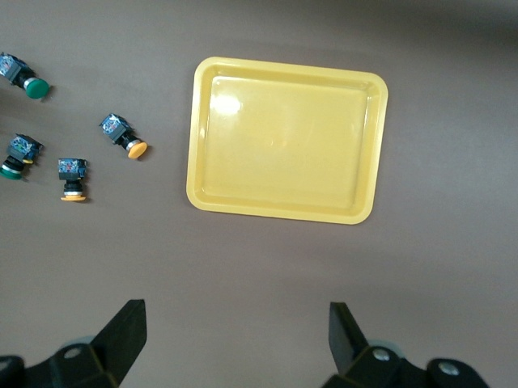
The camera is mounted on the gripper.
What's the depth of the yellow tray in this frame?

0.572 meters.

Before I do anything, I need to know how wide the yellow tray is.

0.336 meters.

